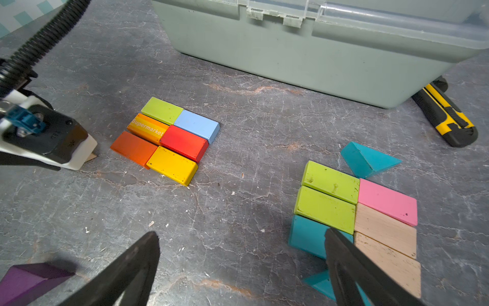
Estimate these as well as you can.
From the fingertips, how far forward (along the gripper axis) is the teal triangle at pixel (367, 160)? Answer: 11.0 cm
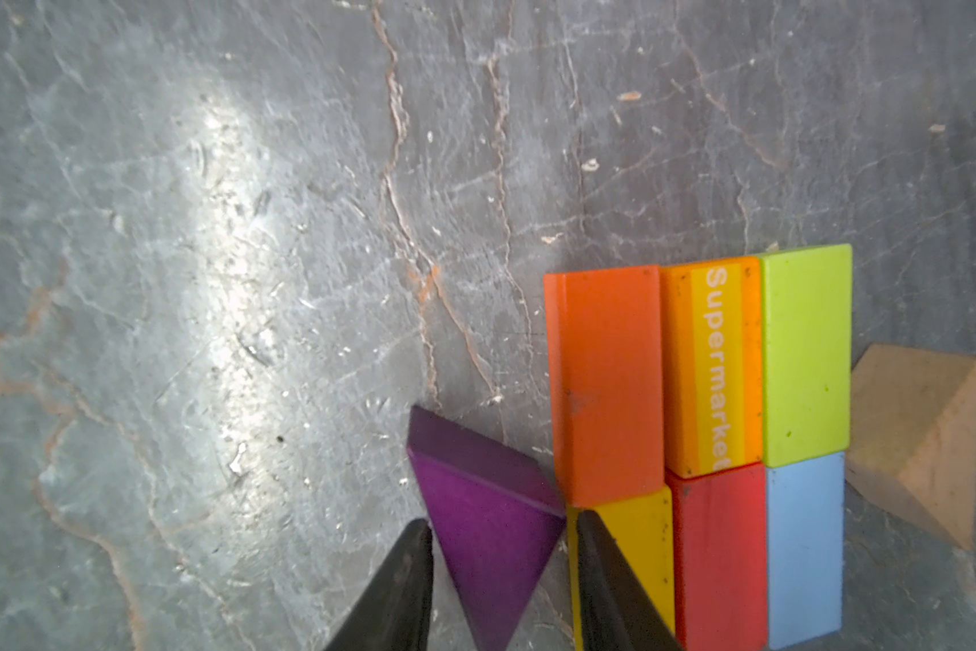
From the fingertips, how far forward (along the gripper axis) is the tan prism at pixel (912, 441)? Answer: 2.4 cm
